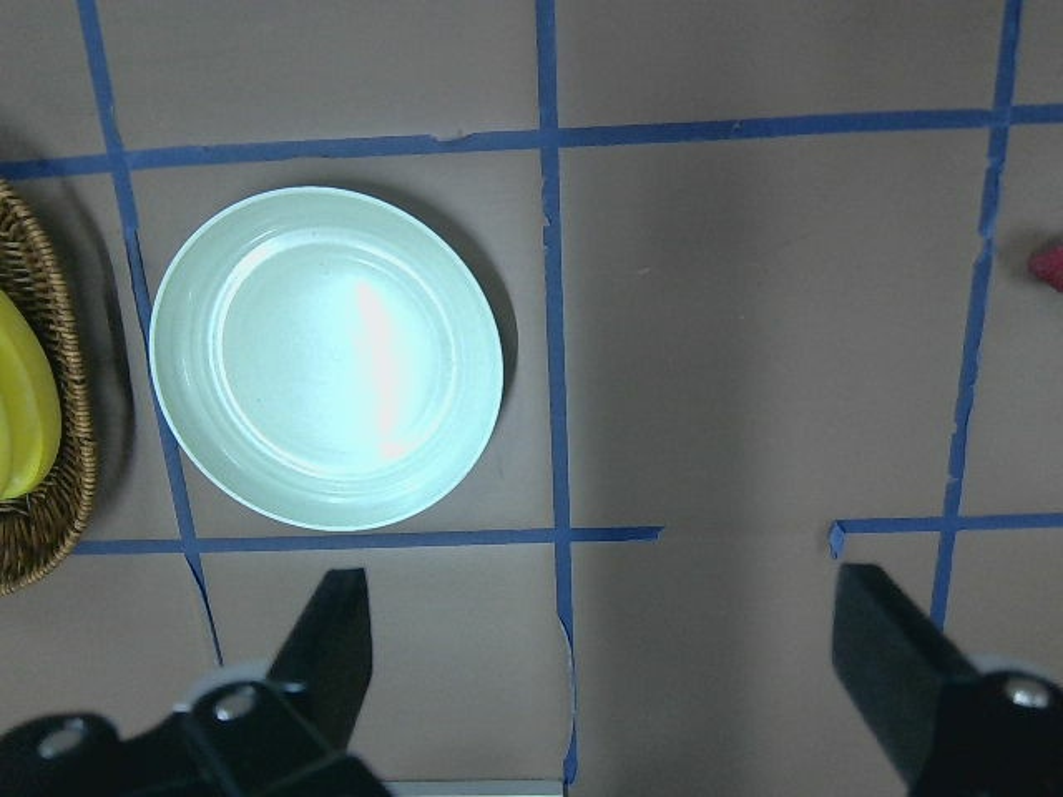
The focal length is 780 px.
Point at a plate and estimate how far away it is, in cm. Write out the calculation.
Pixel: (326, 349)
Edges: (197, 231), (453, 487)
Span in the image = sqrt((453 - 197)^2 + (487 - 231)^2) = 362 px
True span ≈ 19.8 cm
Distance from the camera = focal length * true span / span in the image = 780 * 19.8 / 362 = 42.7 cm
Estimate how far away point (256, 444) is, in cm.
46.6
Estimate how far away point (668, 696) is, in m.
0.53
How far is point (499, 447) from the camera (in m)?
0.47
